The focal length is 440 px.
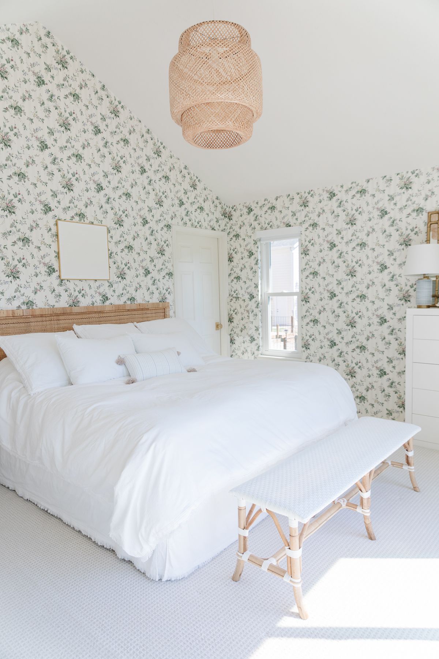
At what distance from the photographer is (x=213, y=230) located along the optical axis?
5.06m

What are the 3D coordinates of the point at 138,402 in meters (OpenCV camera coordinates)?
(-0.44, 0.40, 2.39)

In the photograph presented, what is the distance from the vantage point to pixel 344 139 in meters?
3.66

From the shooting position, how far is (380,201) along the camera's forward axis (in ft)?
13.0

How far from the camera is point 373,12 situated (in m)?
2.57

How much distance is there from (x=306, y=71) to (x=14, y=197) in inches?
92.1

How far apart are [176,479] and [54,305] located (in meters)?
2.26

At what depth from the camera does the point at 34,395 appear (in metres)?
2.71

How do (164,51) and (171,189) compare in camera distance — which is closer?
(164,51)

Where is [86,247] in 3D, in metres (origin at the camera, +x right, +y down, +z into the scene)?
(-1.15, -0.70, 3.76)

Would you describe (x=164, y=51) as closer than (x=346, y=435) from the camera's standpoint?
No

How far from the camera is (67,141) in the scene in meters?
3.63

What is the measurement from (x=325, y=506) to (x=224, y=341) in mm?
3684

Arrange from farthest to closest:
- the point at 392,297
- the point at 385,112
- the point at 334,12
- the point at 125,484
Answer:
the point at 392,297, the point at 385,112, the point at 334,12, the point at 125,484

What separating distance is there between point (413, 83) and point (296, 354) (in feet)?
8.76

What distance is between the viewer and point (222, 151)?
4.27 metres

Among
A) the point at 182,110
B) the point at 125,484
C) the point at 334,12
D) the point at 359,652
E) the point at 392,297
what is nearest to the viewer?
the point at 359,652

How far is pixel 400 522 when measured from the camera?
235cm

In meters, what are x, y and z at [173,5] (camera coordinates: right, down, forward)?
(-0.31, -2.17, 2.92)

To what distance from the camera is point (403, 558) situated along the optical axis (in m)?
2.04

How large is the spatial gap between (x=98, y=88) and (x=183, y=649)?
161 inches

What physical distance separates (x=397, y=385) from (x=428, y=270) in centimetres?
111

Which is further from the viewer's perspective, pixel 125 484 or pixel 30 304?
pixel 30 304
